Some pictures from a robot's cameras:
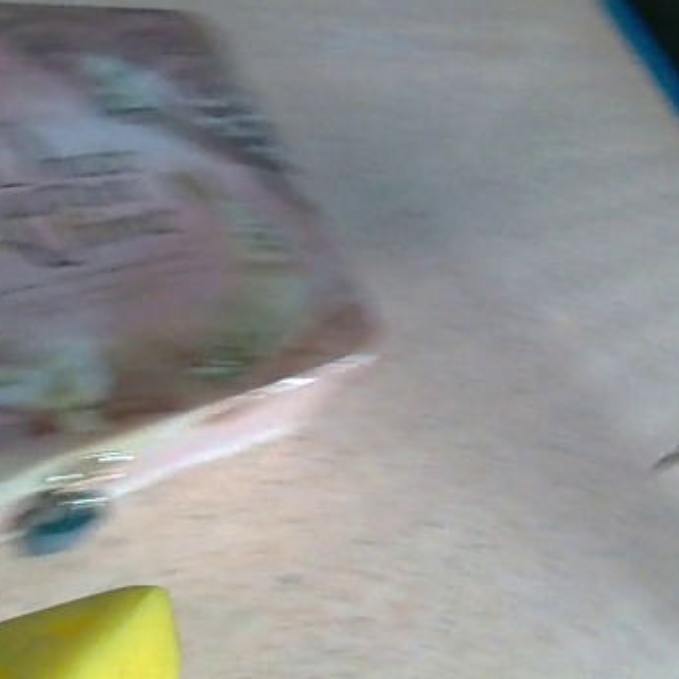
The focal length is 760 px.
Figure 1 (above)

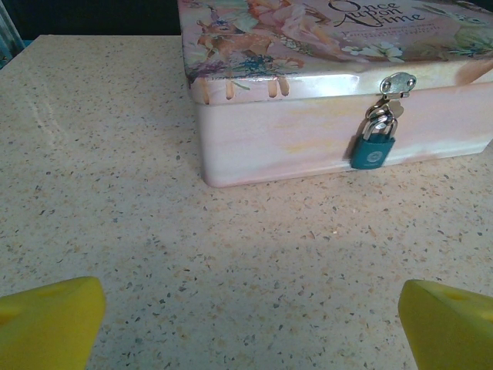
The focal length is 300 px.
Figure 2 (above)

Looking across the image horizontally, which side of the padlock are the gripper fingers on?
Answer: Left.
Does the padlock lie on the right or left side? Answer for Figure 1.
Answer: Left.
